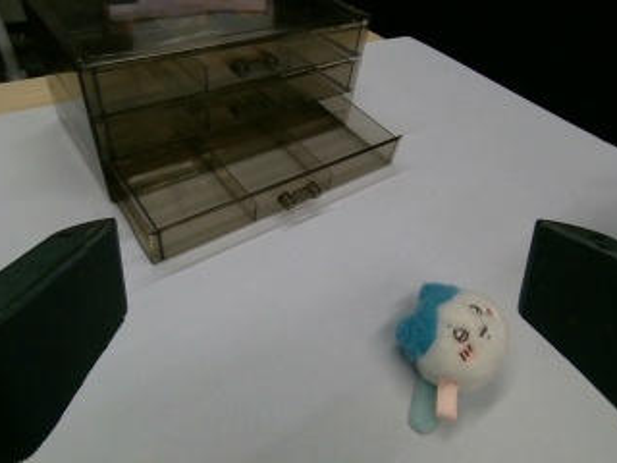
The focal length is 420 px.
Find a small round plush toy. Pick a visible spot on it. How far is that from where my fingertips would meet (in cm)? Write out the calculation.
Where the fingertips would meet: pixel (332, 239), depth: about 11.2 cm
Small round plush toy: pixel (452, 336), depth: about 22.2 cm
Forward = object depth - fingertip depth = 22.2 - 11.2 = 11.0 cm
Right of the fingertips: about 7.4 cm
Down from the fingertips: about 5.4 cm
Total distance = sqrt(forward^2 + right^2 + down^2) = sqrt(11.0^2 + 7.4^2 + 5.4^2) = 14.3 cm
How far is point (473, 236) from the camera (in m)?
0.33
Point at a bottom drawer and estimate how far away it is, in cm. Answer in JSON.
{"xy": [205, 184], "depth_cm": 32.8}
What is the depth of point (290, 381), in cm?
22.8
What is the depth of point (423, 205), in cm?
34.8
